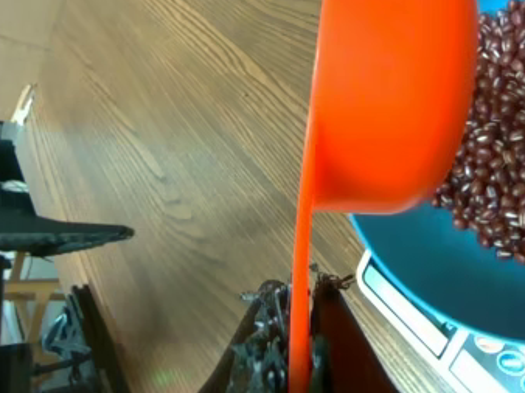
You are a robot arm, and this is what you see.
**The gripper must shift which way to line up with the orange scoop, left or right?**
right

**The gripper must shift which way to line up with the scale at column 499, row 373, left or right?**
right

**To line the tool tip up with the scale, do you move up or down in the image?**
down

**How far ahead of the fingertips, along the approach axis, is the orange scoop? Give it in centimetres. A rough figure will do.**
2 centimetres

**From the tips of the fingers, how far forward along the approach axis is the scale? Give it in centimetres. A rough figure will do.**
10 centimetres

